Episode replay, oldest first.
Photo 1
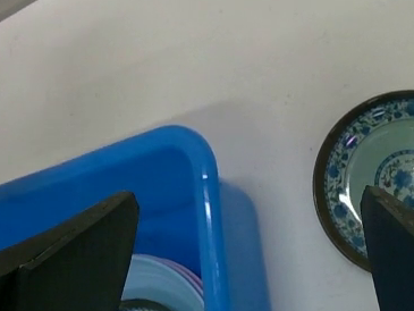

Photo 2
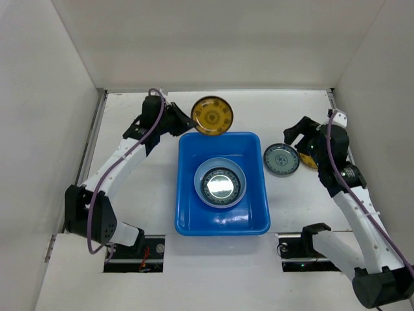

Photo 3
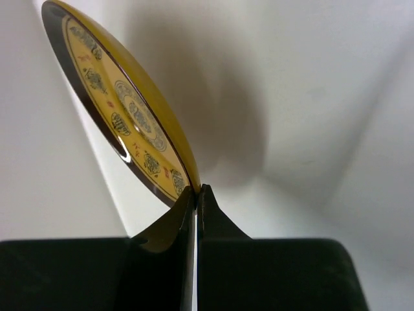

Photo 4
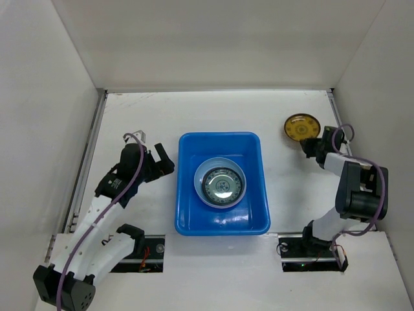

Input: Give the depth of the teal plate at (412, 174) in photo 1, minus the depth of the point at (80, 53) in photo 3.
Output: 0.182 meters
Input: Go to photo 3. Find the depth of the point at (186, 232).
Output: 0.081 meters
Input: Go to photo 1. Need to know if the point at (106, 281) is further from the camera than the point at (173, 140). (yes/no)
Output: No
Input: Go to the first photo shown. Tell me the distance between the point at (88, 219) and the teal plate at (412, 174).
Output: 0.296 meters
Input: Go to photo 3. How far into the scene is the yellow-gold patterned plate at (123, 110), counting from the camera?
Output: 0.183 meters
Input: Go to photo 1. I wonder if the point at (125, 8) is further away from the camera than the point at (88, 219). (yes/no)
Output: Yes
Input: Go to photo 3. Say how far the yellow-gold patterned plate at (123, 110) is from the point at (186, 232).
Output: 0.129 meters
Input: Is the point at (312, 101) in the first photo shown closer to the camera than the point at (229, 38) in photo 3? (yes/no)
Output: No
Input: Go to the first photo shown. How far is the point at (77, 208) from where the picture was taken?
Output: 0.445 meters
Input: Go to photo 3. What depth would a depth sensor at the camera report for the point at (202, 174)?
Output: 0.227 meters
